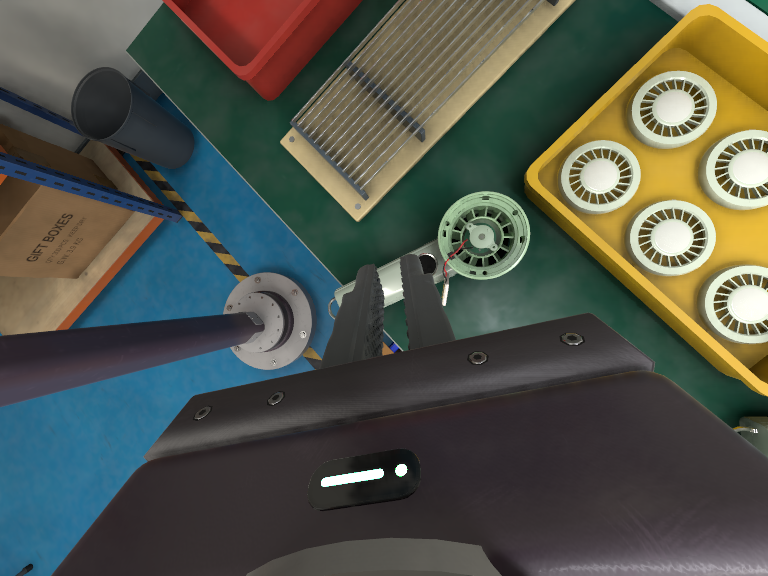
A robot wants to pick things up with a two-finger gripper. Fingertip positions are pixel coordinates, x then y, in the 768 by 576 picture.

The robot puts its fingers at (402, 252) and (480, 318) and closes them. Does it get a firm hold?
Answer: No

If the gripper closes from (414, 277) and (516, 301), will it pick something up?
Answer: No

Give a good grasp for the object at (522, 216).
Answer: [[435, 212], [518, 276]]

